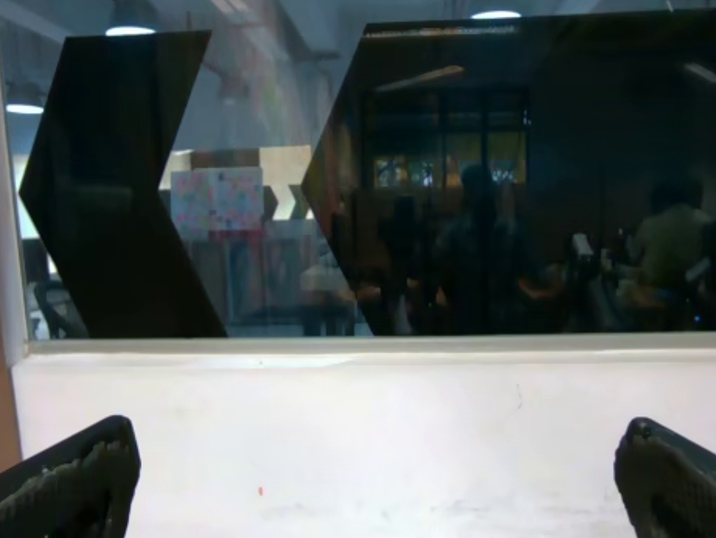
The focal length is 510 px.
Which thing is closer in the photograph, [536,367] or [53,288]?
[536,367]

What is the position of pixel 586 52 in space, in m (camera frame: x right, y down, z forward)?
(0.296, -0.281, 0.639)

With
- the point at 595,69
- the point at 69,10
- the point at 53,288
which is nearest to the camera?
the point at 595,69

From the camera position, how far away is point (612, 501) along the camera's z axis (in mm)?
672

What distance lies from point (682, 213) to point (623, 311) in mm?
151

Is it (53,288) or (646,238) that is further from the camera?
(53,288)

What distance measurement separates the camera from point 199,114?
0.700m

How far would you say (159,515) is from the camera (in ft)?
2.399

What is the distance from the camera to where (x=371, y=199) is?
0.695 metres

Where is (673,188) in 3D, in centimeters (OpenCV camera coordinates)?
(41.8, -10.6, 65.1)

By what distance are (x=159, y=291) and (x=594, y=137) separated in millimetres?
640

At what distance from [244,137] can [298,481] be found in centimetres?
48.3

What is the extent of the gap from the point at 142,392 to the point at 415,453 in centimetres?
38.7

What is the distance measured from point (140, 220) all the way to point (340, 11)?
1.312 ft

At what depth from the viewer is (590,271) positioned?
0.677m

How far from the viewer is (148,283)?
0.739 metres

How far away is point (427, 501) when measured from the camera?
69.4 cm

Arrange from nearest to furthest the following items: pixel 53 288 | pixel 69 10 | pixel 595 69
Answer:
pixel 595 69 → pixel 69 10 → pixel 53 288

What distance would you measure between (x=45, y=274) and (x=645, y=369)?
2.781 feet

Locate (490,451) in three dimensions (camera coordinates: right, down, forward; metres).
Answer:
(0.179, 0.247, 0.678)

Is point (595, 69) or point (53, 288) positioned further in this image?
point (53, 288)

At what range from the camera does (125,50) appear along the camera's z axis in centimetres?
69.6

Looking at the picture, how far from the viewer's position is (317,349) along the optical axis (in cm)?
70.6
